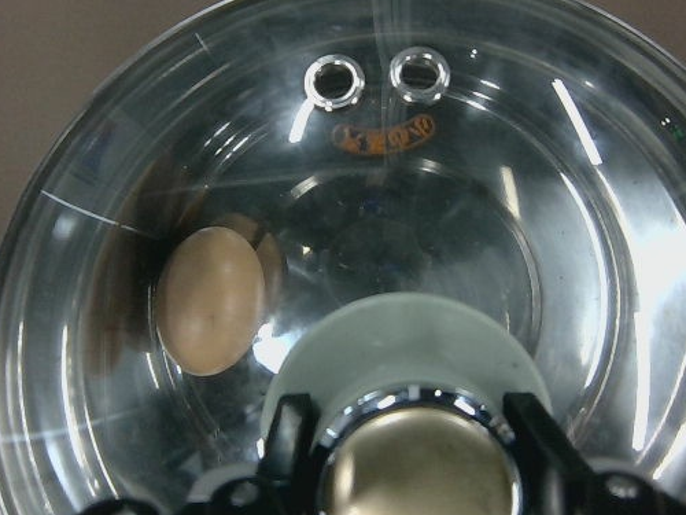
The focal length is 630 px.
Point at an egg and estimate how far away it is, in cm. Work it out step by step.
Pixel: (211, 283)
Opposite edges: (209, 227), (209, 374)
Size in pixels = 374 - 227 = 147 px
Physical size ~ 5.6 cm
Distance = focal length * physical size / size in pixels = 630 * 5.6 / 147 = 24.0 cm
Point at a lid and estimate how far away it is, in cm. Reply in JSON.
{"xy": [458, 135], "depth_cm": 25.6}
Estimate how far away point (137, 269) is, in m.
0.226
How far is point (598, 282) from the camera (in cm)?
25.9
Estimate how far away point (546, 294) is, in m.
0.273
